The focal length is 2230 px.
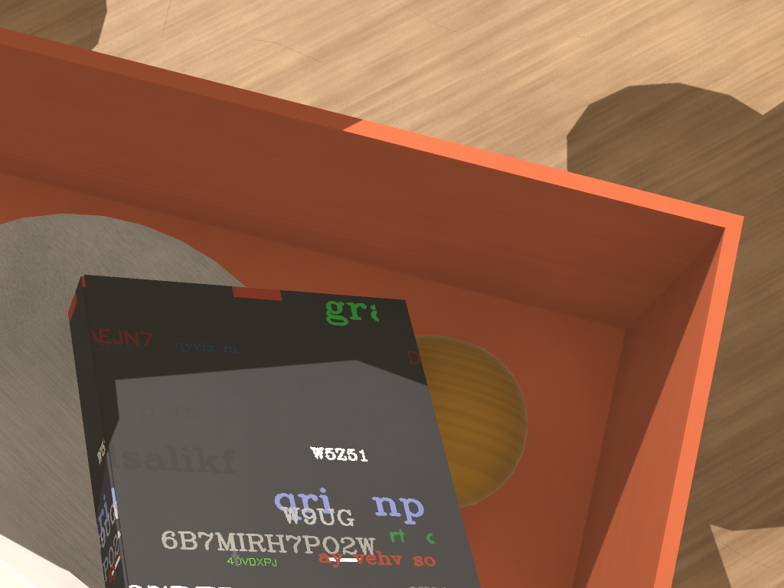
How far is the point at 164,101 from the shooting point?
788 mm

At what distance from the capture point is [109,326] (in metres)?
0.800

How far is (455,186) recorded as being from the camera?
2.645 ft

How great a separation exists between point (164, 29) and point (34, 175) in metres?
0.088

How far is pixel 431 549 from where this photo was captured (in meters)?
0.781

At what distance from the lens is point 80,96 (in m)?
0.806

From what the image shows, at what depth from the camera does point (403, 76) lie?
962 mm

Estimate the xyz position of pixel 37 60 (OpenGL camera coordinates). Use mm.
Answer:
(-124, 81, -777)

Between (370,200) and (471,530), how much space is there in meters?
0.155

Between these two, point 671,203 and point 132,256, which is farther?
point 132,256

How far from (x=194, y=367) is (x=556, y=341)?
0.197 meters

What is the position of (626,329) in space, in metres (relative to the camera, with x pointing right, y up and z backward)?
(0.099, -0.015, -0.941)

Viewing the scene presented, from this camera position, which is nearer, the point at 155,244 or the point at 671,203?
the point at 671,203

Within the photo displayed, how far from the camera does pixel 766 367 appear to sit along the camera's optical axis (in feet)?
3.114

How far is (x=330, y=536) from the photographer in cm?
77.0

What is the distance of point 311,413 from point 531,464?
0.495ft

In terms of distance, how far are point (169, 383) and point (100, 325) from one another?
0.110 feet

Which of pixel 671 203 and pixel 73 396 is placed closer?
pixel 671 203

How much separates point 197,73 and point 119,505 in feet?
0.862

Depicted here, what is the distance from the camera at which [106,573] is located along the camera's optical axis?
2.464 ft

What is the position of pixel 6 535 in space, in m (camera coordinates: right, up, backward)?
(-0.130, -0.081, -0.749)
